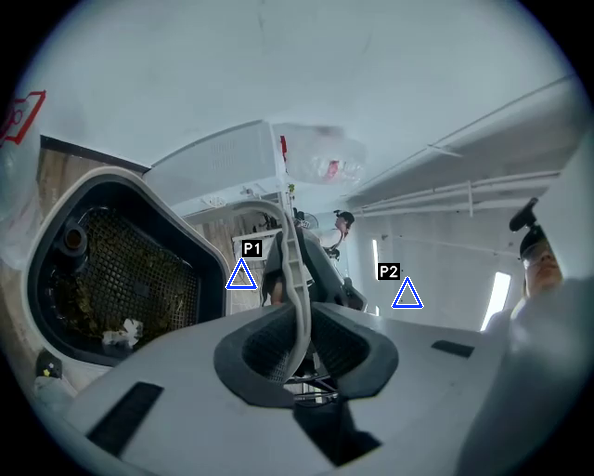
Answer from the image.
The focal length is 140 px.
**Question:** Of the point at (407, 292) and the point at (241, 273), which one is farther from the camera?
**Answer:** The point at (407, 292).

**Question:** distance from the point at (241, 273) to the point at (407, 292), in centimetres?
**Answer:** 342 cm.

